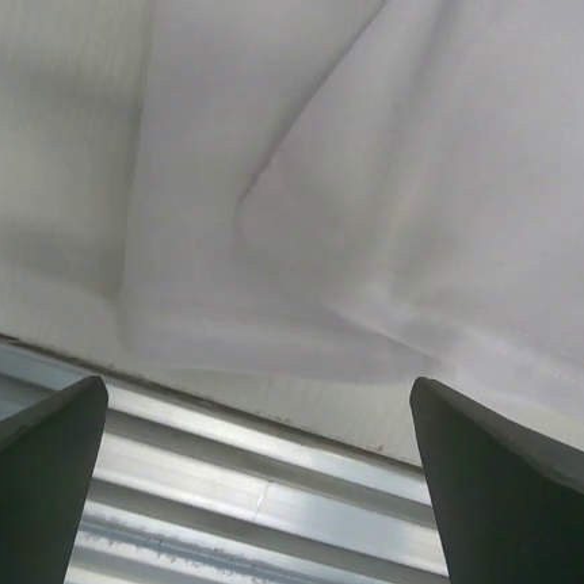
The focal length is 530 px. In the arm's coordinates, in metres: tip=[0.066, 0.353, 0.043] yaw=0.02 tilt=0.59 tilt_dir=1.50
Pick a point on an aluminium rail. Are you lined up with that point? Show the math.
Aluminium rail: pixel (259, 488)
Going straight down, the gripper lands at: (248, 349)
Gap right in the image ≈ 0.003 m
Gap up in the image ≈ -0.055 m
Image right, in the arm's axes = (cos(yaw), sin(yaw)) = (cos(0.02), sin(0.02)) = (1.000, 0.020)
Image up, in the arm's axes = (-sin(yaw), cos(yaw)) = (-0.020, 1.000)
Move = gap right × image right + gap up × image up = 0.003 × (1.000, 0.020) + (-0.055) × (-0.020, 1.000) = (0.004, -0.055) m
Target = tip + move = (0.066, 0.353) + (0.004, -0.055) = (0.070, 0.298) m
Length of the move = √(0.004² + (-0.055)²) = 0.055 m
Lined up (within 0.02 m)? 0.055 ≥ 0.02, so no
